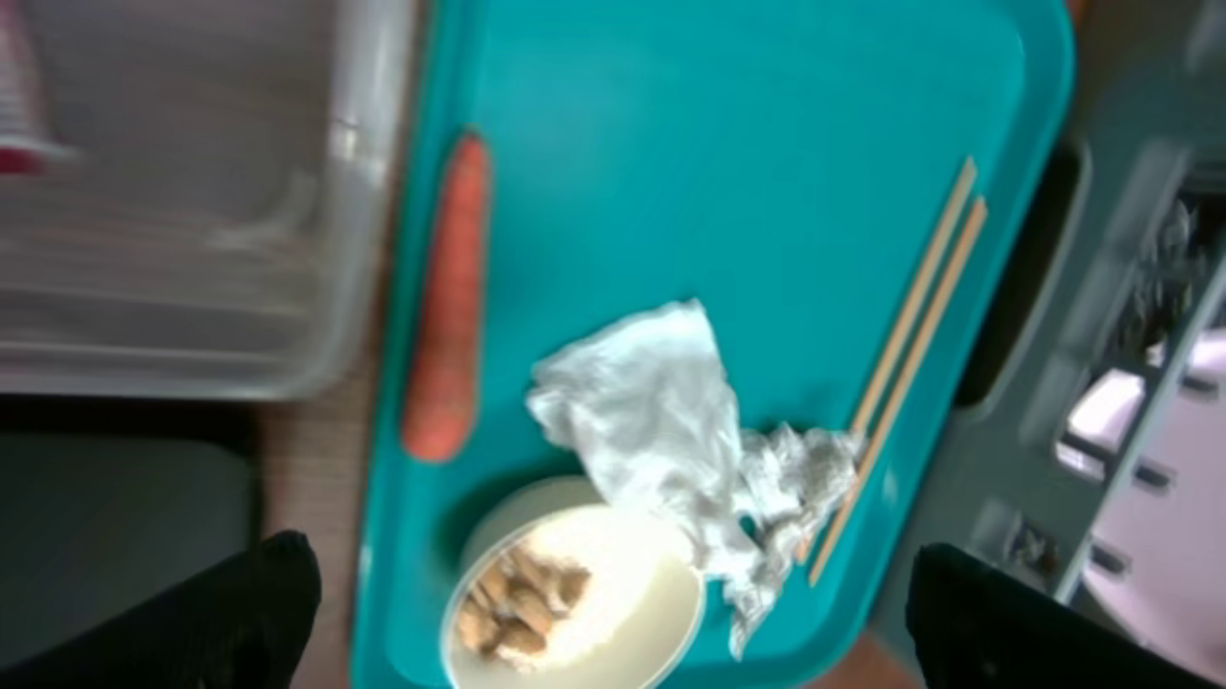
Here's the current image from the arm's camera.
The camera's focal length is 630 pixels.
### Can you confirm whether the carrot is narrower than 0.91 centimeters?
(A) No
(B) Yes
(A) No

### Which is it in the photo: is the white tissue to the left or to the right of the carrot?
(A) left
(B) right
(B) right

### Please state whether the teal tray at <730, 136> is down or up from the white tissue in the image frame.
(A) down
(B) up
(B) up

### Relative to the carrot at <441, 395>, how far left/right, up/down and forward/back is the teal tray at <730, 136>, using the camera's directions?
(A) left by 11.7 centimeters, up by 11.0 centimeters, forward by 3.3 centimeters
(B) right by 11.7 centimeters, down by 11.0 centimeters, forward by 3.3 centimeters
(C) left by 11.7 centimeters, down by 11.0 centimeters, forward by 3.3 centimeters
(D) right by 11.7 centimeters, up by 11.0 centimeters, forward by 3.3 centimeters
(D) right by 11.7 centimeters, up by 11.0 centimeters, forward by 3.3 centimeters

